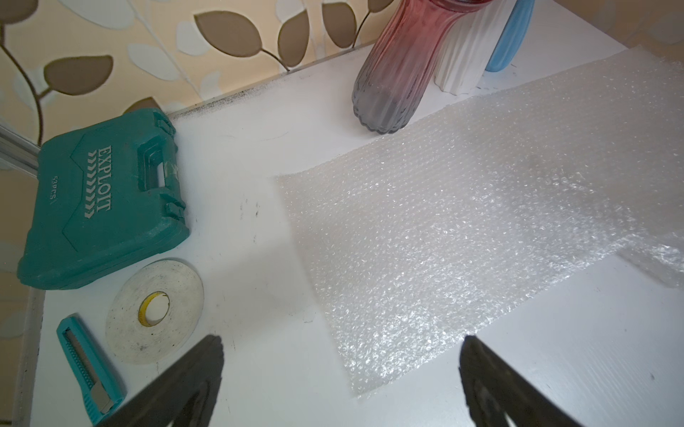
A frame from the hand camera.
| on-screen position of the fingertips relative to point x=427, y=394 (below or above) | above |
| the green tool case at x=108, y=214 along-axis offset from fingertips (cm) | 23 |
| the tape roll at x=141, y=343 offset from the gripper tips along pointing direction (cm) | 14 |
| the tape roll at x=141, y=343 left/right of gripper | left |
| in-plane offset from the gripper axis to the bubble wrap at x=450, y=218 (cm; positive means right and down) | 16, 8 |
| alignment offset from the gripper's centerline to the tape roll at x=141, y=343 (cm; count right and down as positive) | -25, 19 |
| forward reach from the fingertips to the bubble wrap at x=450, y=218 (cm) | 24 |
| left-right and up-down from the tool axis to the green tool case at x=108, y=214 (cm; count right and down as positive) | -32, 6 |
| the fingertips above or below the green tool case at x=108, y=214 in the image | below |
